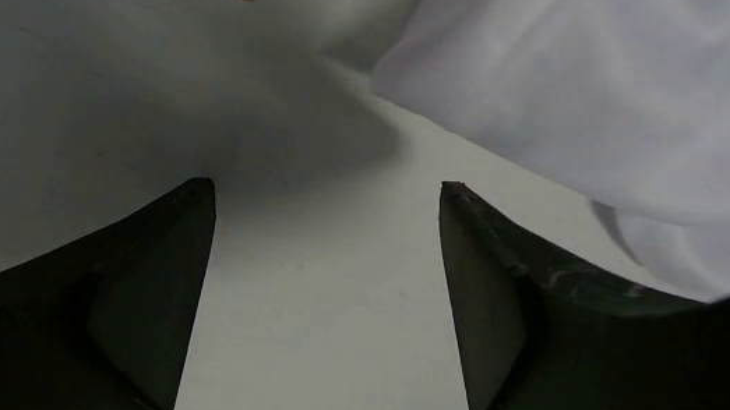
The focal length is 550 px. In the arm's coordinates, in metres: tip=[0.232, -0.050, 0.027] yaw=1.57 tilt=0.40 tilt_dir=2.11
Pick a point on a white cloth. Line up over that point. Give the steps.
White cloth: pixel (623, 59)
Spot straight below the gripper: (309, 159)
Error right in the picture ≈ 0.103 m
Error up in the picture ≈ 0.016 m
Picture right, in the arm's axes = (cos(yaw), sin(yaw)) = (cos(1.57), sin(1.57)) = (0.001, 1.000)
Picture up, in the arm's axes = (-sin(yaw), cos(yaw)) = (-1.000, 0.001)
Move = error right × picture right + error up × picture up = 0.103 × (0.001, 1.000) + 0.016 × (-1.000, 0.001) = (-0.016, 0.103) m
New position = tip + move = (0.232, -0.050) + (-0.016, 0.103) = (0.216, 0.053) m
Length of the move = √((-0.016)² + 0.103²) = 0.104 m
Lined up to begin with (within 0.02 m)? 0.104 ≥ 0.02, so no
